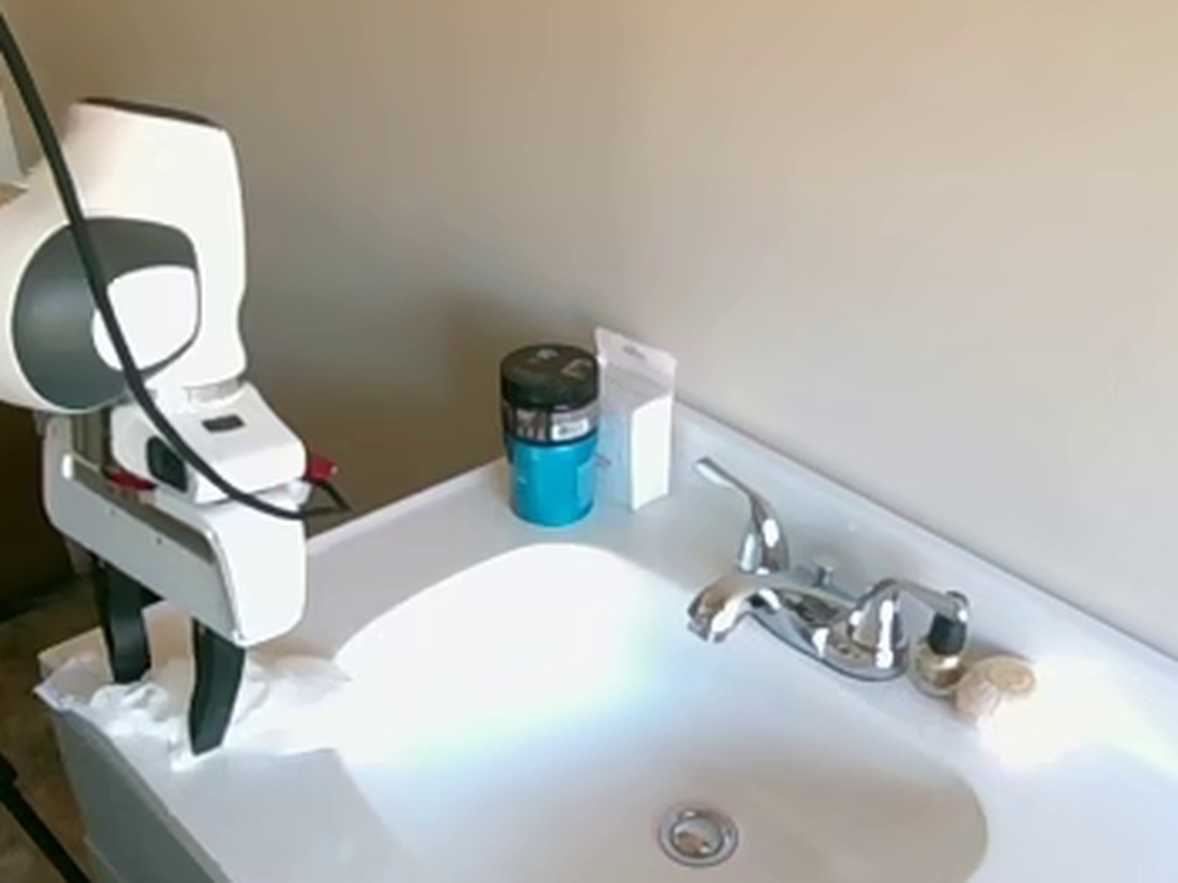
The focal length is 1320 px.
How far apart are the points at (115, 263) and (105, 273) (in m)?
0.007
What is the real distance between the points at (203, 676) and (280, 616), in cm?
7.5
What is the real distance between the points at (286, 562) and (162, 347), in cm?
12.9
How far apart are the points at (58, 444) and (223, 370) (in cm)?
14.2
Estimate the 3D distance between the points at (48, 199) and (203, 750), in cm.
31.8
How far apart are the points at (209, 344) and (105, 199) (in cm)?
10.0
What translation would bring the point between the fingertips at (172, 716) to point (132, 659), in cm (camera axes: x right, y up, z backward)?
-2.8, 3.3, -1.2
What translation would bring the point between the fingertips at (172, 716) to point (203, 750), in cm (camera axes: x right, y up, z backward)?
3.0, -1.4, 3.6
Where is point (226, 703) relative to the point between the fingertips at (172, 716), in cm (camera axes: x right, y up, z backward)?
4.5, 1.3, 4.1
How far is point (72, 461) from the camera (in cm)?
74.9
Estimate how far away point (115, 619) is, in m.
0.77
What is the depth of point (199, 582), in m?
0.68
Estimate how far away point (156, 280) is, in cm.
58.6
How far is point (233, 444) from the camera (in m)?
0.66
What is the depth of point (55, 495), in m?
0.77
